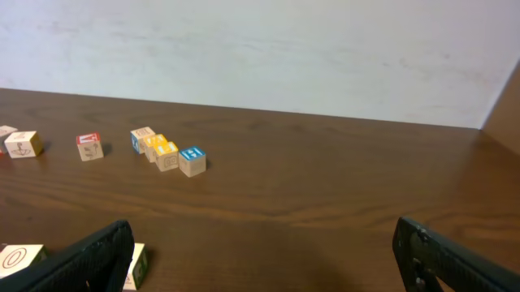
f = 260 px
> Suppose something hits the bug-marked block at <24, 145> on the side opposite the ball-marked block at <192, 155>. Does the bug-marked block at <24, 145> move left or right in the image?
Right.
> To move the ball-marked block at <192, 155> onto the spot of the bug-marked block at <24, 145> by the shortest path, which way does it go in the image, left or right?
Left.
